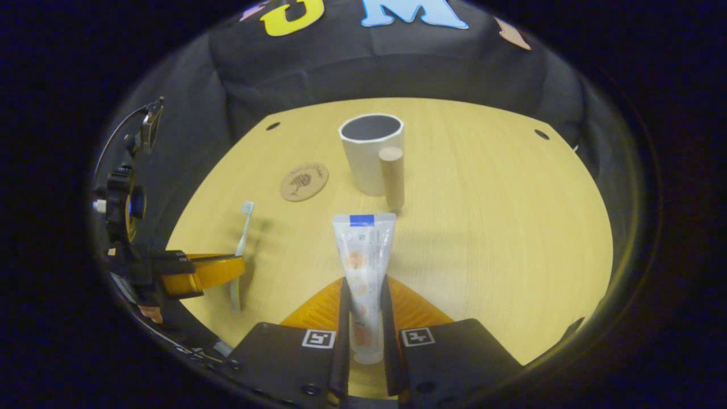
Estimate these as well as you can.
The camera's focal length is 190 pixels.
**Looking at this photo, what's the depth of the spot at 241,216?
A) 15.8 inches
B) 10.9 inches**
B

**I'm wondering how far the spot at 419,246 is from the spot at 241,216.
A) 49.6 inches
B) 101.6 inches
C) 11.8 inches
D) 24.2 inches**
C

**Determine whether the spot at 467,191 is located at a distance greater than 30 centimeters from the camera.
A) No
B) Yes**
A

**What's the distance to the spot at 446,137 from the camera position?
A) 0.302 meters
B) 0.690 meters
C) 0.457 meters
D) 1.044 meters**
A

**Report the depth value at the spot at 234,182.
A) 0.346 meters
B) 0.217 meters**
A

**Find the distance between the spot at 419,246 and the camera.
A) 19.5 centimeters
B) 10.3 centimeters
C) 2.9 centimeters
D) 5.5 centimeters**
A

